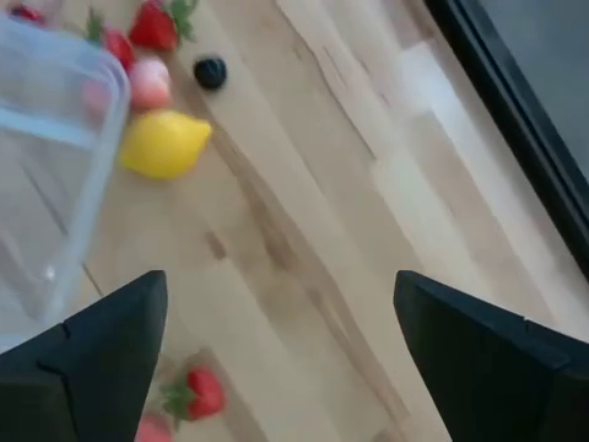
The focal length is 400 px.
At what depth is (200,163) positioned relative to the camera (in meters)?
0.286

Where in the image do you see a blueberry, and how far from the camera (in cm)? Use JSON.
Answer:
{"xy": [210, 74], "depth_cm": 27.9}

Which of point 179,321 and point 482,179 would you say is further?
point 482,179

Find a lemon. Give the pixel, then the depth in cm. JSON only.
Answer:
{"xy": [165, 145], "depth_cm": 24.6}

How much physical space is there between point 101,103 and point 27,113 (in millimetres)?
52

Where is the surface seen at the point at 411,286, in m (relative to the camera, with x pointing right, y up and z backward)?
(0.029, -0.016, -0.102)

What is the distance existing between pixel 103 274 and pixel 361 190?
0.202 m

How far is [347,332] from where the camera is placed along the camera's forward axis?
0.308 metres

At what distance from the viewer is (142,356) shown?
0.083 metres

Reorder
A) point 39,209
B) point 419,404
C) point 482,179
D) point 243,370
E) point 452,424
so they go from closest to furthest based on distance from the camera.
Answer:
point 452,424, point 39,209, point 243,370, point 419,404, point 482,179

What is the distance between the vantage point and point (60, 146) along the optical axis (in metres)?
0.254

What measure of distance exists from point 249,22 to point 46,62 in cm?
15.3

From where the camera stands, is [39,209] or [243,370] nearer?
[39,209]

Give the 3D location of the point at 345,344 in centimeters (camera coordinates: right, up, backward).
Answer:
(3.8, -9.3, -30.6)

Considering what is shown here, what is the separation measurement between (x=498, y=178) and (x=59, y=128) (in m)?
0.361

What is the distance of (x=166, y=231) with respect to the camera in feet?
0.892

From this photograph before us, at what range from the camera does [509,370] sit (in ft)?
0.236

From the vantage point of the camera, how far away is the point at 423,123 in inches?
14.00

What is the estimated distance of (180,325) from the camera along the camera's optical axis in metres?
0.267
